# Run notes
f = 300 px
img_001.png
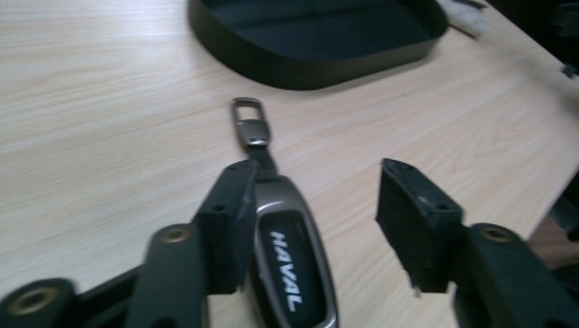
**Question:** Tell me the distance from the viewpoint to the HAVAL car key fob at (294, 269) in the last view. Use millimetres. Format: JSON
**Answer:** {"result_mm": 137}

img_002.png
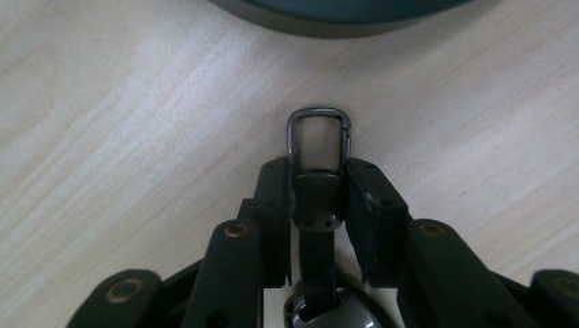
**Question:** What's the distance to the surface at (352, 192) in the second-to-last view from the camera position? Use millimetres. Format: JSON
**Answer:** {"result_mm": 192}

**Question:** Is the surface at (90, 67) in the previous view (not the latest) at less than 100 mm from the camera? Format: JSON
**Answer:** {"result": false}

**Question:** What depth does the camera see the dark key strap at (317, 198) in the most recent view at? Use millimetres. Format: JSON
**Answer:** {"result_mm": 89}

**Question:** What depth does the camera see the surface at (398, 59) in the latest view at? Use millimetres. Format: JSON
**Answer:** {"result_mm": 98}

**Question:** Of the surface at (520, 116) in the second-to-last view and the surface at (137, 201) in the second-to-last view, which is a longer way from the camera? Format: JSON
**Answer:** {"result": "surface at (520, 116) in the second-to-last view"}

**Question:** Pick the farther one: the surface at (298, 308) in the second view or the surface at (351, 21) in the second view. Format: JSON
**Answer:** {"result": "surface at (298, 308) in the second view"}

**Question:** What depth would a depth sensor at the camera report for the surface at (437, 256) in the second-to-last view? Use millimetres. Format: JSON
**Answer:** {"result_mm": 72}

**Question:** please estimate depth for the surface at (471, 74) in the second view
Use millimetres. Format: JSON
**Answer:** {"result_mm": 100}

